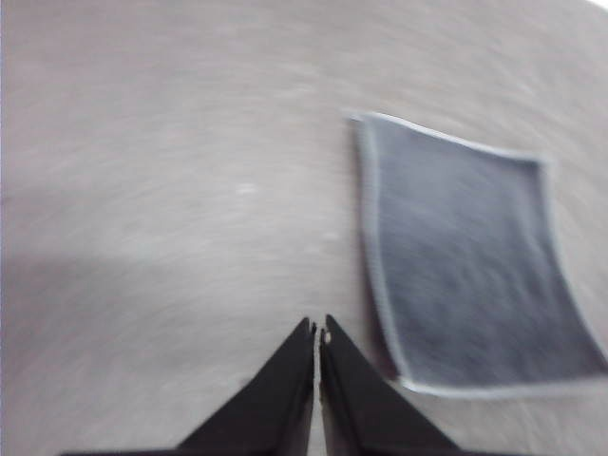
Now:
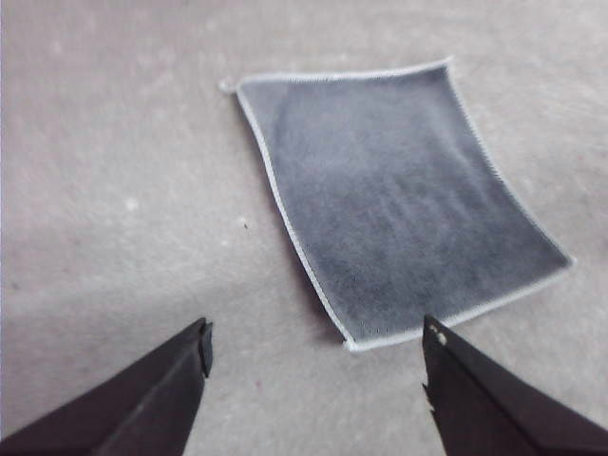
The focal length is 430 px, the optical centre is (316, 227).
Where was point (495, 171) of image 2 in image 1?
[561, 269]
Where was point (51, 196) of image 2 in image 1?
[187, 158]
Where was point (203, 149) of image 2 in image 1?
[318, 161]
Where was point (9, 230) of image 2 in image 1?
[146, 174]
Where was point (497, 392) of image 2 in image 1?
on the gripper
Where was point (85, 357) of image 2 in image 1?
[176, 307]
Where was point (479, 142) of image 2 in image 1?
[553, 238]
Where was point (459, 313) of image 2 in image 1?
[499, 387]
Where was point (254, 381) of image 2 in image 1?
hidden
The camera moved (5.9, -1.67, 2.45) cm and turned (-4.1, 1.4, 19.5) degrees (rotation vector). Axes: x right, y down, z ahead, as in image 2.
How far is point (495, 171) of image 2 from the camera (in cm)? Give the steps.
Match in image 1: (561, 269)
Lens distortion: small
Without the rotation = (561, 269) rotated by (4.1, -1.4, -19.5) degrees = (543, 157)
Parallax in x = 543 - 495 = 48 px
Pixels from centre = 543 - 316 = 227 px
Depth = (focal length · move right - pixels from centre · move ahead) / parallax = (430 · 5.9 - 227 · 2.45) / 48 = (2537 - 556.15) / 48 = 1980.85 / 48 = 41.3 cm
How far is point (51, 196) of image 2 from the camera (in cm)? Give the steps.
Match in image 1: (187, 158)
Lens distortion: small
Without the rotation = (187, 158) rotated by (4.1, -1.4, -19.5) degrees = (153, 176)
Parallax in x = 153 - 51 = 102 px
Pixels from centre = 153 - 316 = -163 px
Depth = (focal length · move right - pixels from centre · move ahead) / parallax = (430 · 5.9 - (-163) · 2.45) / 102 = (2537 - (-399.35)) / 102 = 2936.35 / 102 = 28.8 cm
